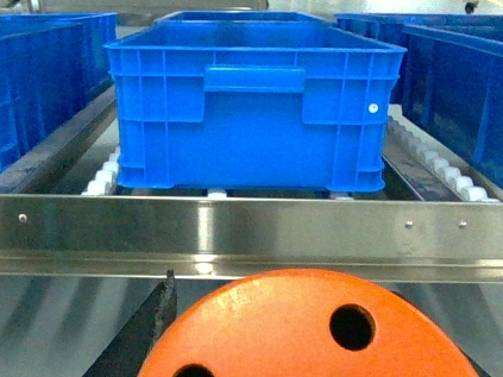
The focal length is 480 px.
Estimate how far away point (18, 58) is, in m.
0.620
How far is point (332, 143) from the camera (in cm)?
53.9
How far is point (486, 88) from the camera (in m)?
0.578
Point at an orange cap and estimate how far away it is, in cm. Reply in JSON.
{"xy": [296, 365], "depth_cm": 6.8}
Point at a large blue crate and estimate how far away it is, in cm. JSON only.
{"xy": [230, 104], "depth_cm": 51.6}
